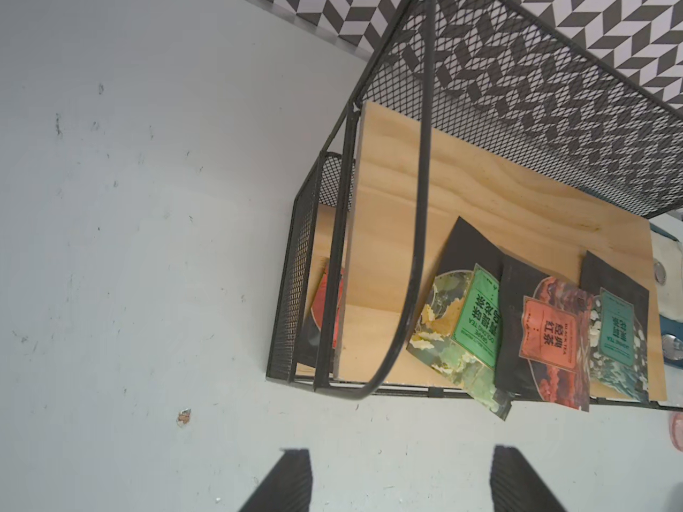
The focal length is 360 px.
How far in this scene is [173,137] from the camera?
33.3cm

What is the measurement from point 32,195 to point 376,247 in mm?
268

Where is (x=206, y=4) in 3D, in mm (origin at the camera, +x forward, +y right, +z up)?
(367, -135, 240)

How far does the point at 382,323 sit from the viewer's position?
207 millimetres

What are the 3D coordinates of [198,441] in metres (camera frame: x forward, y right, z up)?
(0.306, -0.114, -0.140)

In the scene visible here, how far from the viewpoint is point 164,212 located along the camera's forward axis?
12.61 inches

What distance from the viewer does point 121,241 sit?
1.002ft

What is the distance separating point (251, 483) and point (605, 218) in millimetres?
384

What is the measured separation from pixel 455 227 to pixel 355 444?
23.2 centimetres

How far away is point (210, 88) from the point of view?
1.164ft

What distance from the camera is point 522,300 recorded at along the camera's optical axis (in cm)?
23.4

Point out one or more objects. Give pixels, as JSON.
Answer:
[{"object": "orange-red tea bag", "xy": [315, 316]}]

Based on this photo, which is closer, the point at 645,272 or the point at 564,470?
the point at 645,272

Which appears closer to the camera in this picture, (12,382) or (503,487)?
(503,487)

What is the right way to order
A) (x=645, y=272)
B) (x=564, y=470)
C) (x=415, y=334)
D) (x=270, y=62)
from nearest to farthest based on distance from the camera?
(x=415, y=334), (x=645, y=272), (x=270, y=62), (x=564, y=470)

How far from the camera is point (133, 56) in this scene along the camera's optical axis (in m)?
0.333

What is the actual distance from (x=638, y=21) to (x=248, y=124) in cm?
42.3

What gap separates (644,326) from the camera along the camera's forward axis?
279 millimetres
